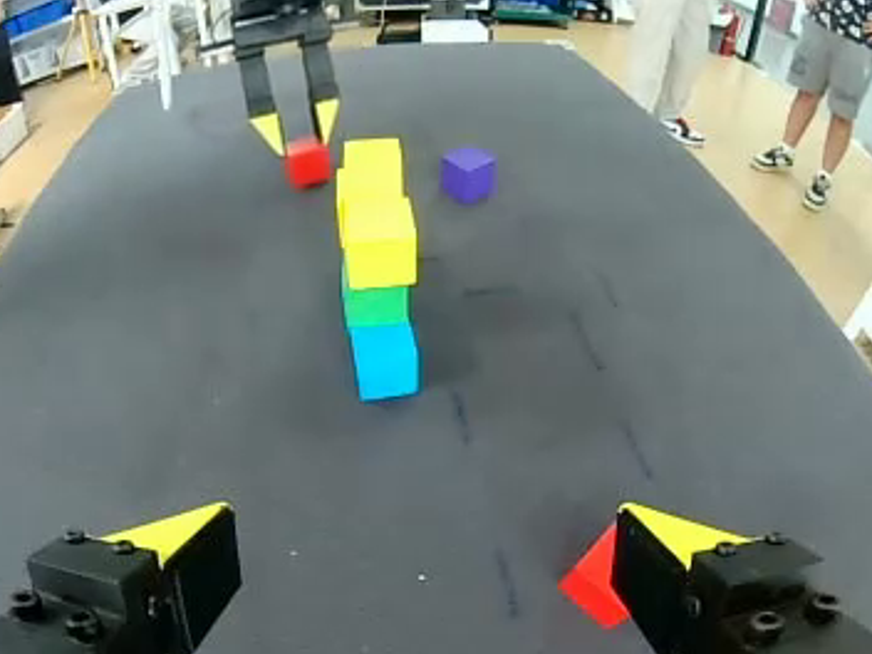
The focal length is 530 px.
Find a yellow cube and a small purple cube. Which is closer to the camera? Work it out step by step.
Yellow cube: at (382, 234), depth ≈ 21.7 cm
Small purple cube: at (464, 167), depth ≈ 37.6 cm
Compare the depths: 21.7 < 37.6
Answer: yellow cube
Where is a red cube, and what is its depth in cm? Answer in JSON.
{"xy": [305, 154], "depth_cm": 39.0}
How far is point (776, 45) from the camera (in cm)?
316.3
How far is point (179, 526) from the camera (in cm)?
8.6
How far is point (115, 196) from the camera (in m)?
0.414
